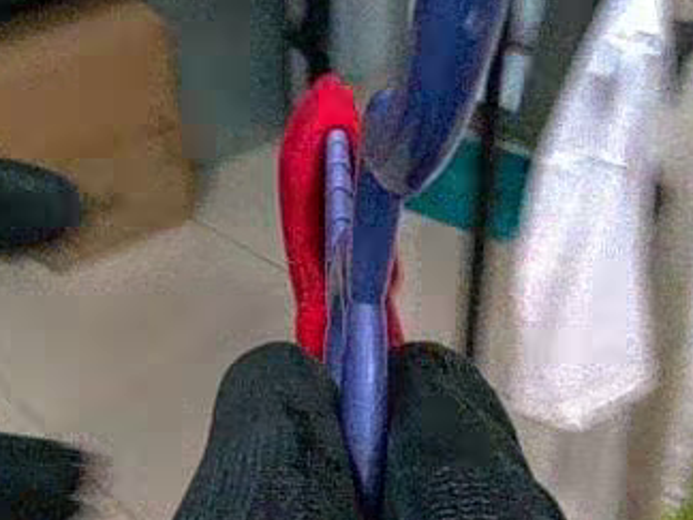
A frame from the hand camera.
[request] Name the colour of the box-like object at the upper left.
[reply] Brown.
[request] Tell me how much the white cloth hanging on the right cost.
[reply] I can't tell its price from the photo.
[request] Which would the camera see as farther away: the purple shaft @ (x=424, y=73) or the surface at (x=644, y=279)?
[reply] the surface at (x=644, y=279)
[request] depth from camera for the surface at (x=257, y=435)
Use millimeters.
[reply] about 72 mm
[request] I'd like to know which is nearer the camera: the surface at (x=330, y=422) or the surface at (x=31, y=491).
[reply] the surface at (x=330, y=422)
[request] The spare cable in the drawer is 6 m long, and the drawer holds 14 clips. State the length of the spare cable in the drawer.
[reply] The spare cable is 6 m long.
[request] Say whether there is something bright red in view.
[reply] Yes, there is something bright red near the middle.
